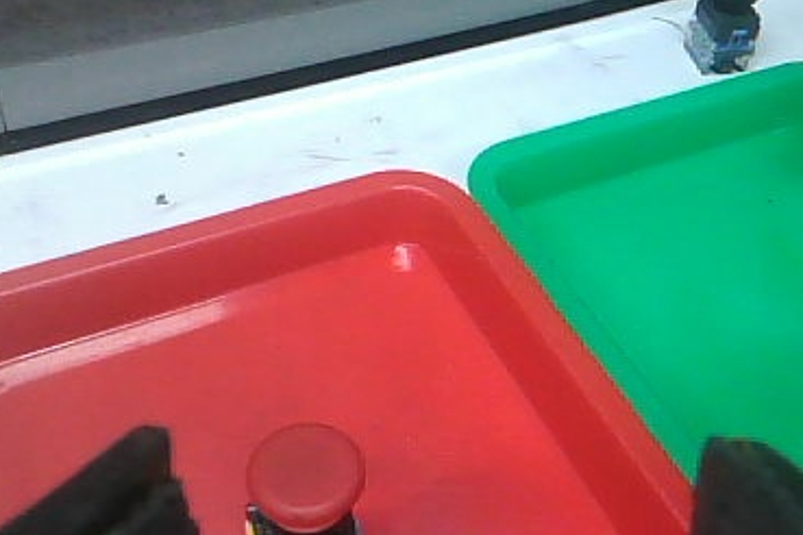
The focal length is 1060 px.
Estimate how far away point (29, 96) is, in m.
0.542
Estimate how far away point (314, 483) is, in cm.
34.0
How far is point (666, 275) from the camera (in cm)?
53.0
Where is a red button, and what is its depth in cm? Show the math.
Position in the image: (307, 475)
Edges: (246, 478), (364, 478)
Span in the image = 364 - 246 = 118 px
Actual span ≈ 3.7 cm
Depth = focal length · actual span / span in the image = 1060 · 3.7 / 118 = 33.2 cm
